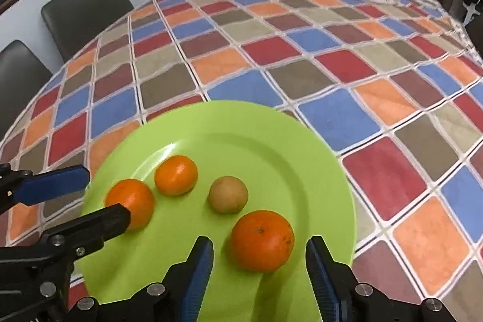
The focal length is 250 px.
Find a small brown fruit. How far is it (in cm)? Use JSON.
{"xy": [227, 193], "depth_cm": 17.0}
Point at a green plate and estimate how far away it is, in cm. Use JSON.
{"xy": [252, 314], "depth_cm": 13.9}
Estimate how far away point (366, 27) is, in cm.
36.0
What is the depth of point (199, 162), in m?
0.209
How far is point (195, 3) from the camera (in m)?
0.450
